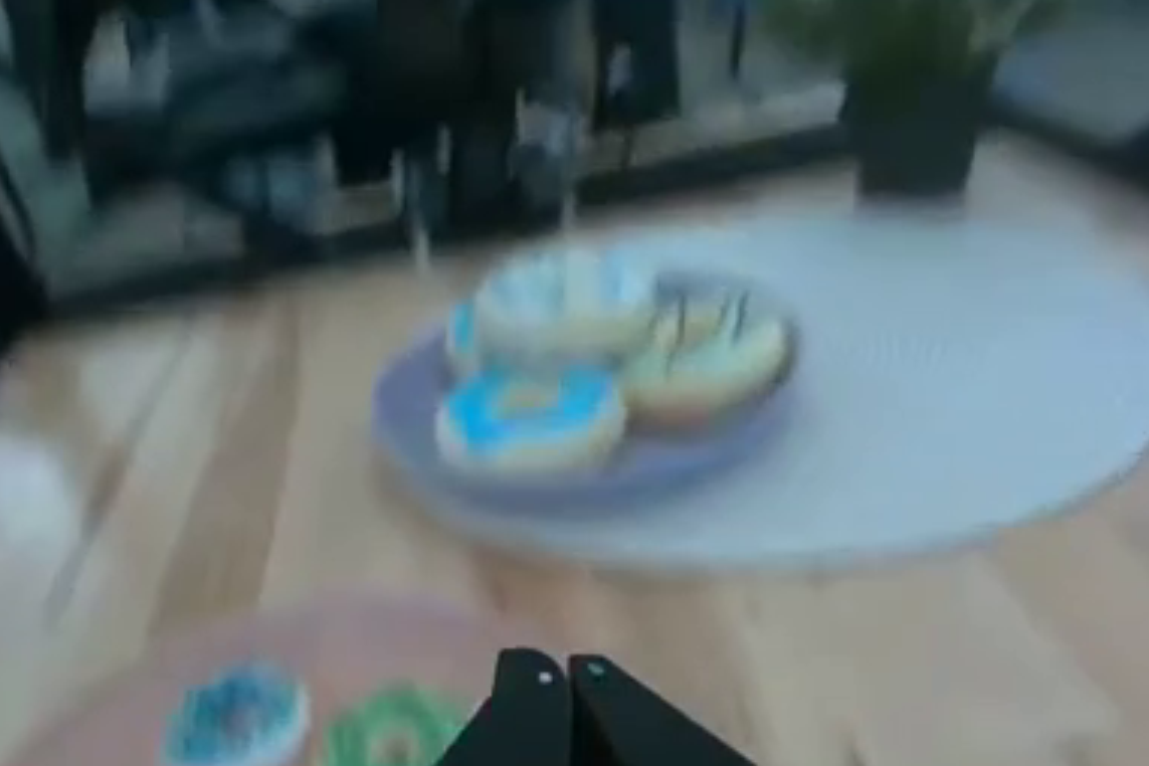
Would the white placemat at 987,381 mostly fit inside a crop of the image's left half?
=> No.
Is less or more of the white placemat at 987,381 found on the photo's right half than on its left half?
=> More.
